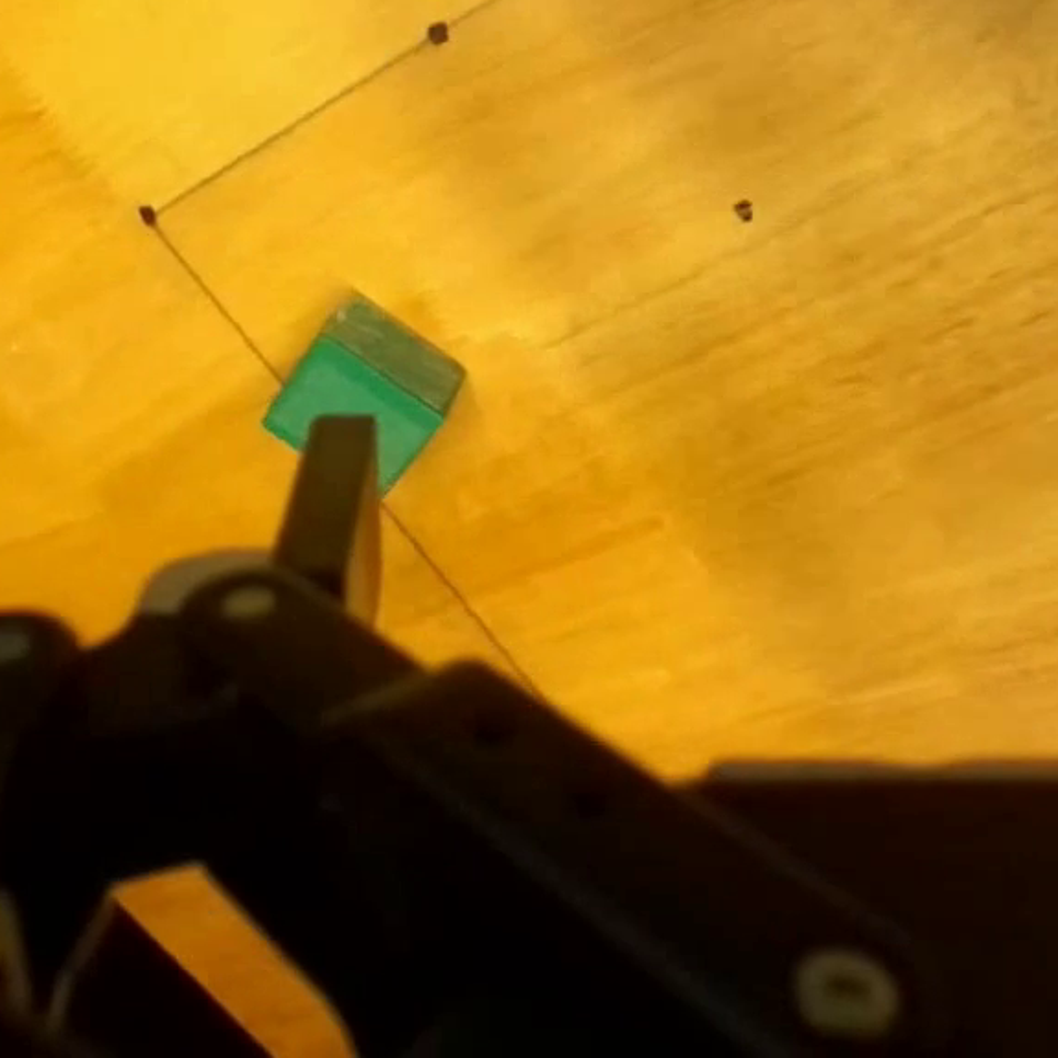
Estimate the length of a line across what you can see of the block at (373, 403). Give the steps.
Actual span ≈ 4.2 cm
Endpoints: (301, 353), (430, 442)
Span in the image = sqrt((430 - 301)^2 + (442 - 353)^2) = 157 px
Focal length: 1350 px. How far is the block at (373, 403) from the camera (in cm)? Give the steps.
Depth = focal length * actual span / span in the image = 1350 * 4.2 / 157 = 36.1 cm
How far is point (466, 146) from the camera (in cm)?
35.1
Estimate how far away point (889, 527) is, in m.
0.38
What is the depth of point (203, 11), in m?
0.35
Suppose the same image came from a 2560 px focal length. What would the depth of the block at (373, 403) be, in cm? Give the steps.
Depth = focal length * actual span / span in the image = 2560 * 4.2 / 157 = 68.5 cm
